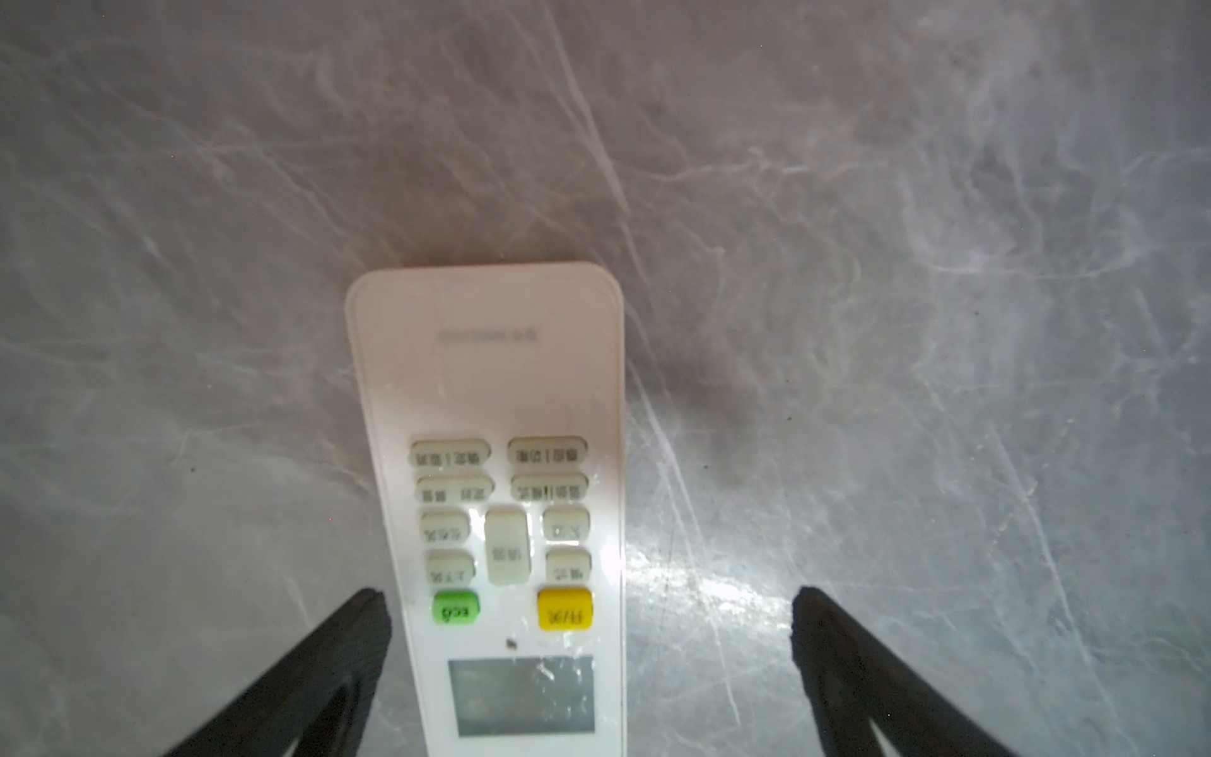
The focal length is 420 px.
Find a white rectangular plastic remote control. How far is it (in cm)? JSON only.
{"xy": [499, 459], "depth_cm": 9.0}
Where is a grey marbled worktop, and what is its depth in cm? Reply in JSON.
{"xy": [918, 328], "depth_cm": 10.1}
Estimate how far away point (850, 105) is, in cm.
8.8
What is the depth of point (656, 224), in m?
0.09
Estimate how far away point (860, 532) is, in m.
0.12
